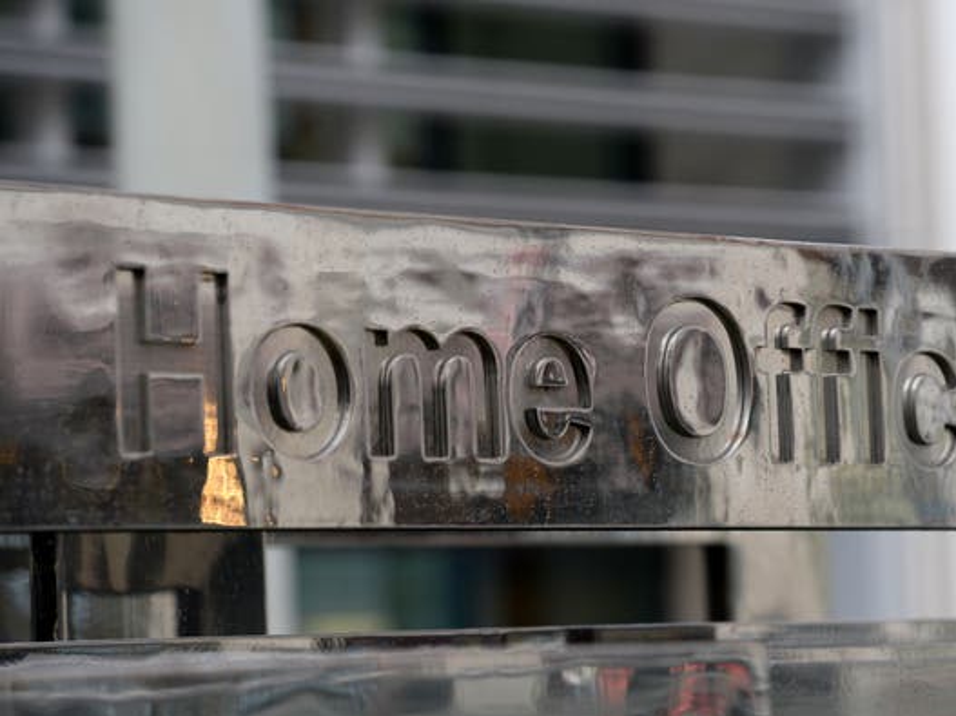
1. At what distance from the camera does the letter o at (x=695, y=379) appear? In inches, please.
84.0 in.
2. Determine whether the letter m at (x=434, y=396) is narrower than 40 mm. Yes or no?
No.
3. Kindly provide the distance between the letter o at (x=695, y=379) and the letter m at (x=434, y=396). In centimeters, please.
19.5 cm.
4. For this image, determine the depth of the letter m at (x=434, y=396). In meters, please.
2.034 m.
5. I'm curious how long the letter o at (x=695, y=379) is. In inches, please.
4.3 in.
